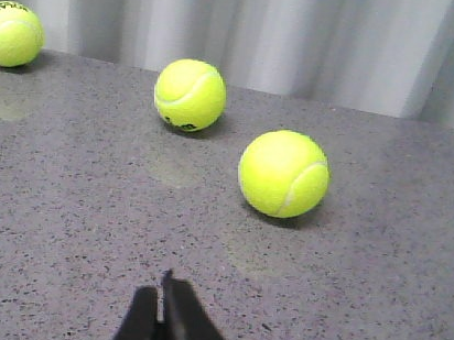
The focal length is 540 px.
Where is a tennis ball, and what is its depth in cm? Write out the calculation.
Position in the image: (283, 168)
Endpoints: (239, 181), (328, 166)
Apparent span = √((328 − 239)² + (181 − 166)²) = 90 px
Real span ≈ 6.6 cm
Depth = focal length × real span ÷ apparent span = 540 × 6.6 ÷ 90 = 39.6 cm
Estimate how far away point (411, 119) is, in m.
0.638
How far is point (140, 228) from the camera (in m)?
0.390
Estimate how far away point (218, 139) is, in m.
0.519
